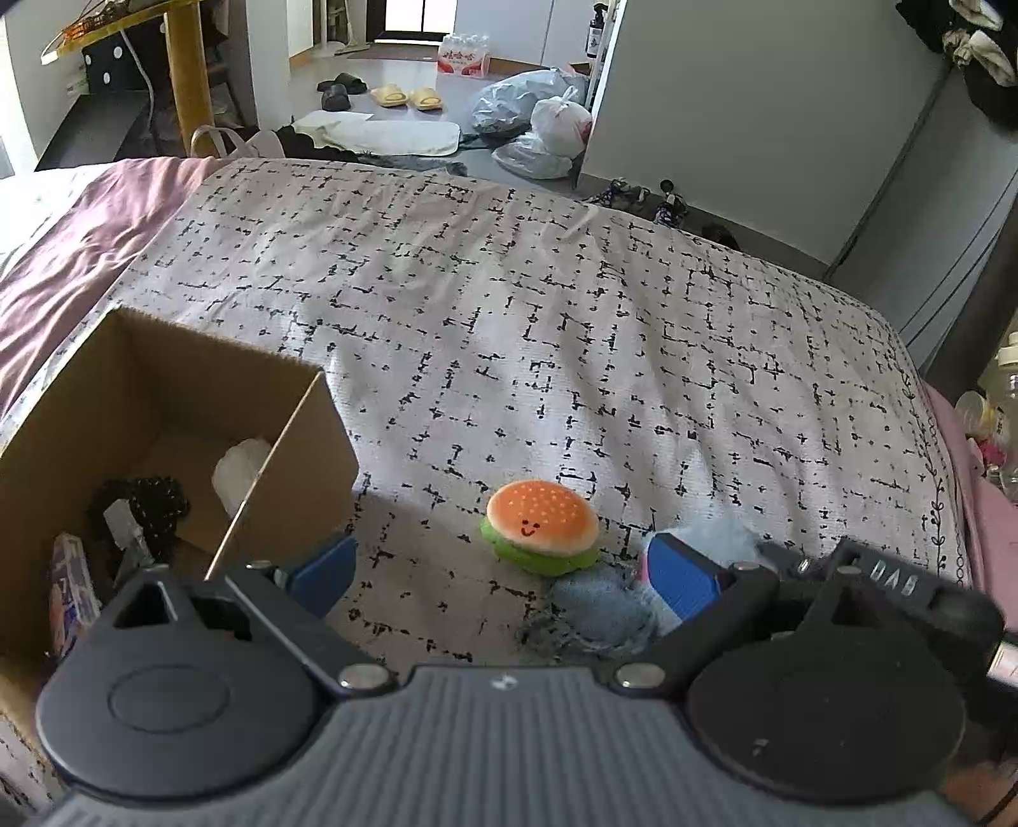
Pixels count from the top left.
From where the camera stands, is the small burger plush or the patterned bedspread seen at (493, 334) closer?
The small burger plush is closer.
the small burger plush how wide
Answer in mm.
Maybe 57 millimetres.
